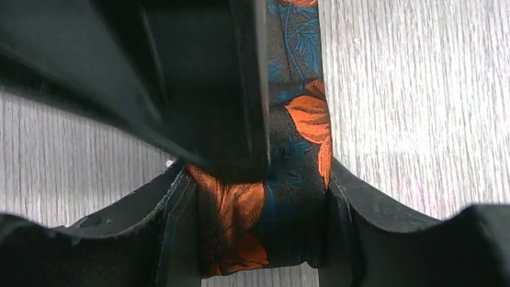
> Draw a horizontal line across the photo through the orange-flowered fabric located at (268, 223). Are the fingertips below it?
no
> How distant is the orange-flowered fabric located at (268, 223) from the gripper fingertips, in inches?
approx 1.8 in
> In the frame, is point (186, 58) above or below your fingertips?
above
